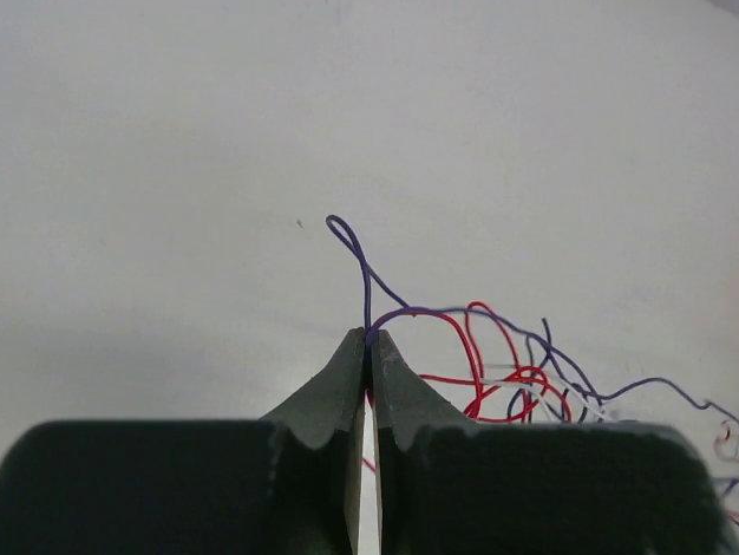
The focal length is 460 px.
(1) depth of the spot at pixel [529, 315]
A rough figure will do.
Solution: Roughly 372 mm.
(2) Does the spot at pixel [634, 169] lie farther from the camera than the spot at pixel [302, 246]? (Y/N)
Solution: Y.
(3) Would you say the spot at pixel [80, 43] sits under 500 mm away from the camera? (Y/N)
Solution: Y.
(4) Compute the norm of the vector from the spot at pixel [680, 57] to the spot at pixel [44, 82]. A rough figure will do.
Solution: Roughly 598 mm.
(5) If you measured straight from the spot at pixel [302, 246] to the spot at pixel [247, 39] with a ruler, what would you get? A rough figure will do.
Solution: Roughly 172 mm.
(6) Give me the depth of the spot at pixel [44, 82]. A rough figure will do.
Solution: Roughly 314 mm.
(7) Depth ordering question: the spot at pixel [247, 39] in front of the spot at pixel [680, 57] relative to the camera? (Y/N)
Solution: Y.
